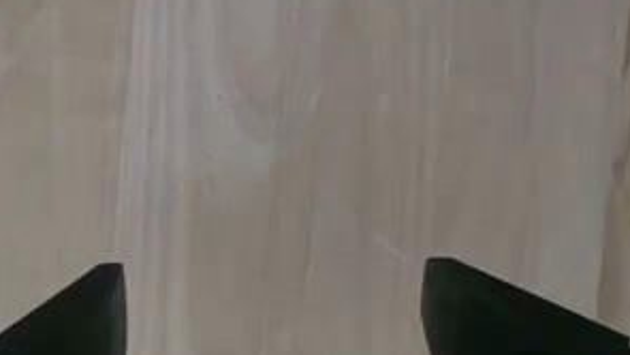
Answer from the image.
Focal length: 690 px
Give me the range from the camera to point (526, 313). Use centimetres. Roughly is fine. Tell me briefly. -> It's about 9 cm away.
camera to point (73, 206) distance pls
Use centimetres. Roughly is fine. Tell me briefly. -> 20 cm.
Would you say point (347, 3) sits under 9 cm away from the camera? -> No.
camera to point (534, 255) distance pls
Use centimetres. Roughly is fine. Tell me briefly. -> Looks like 21 cm.
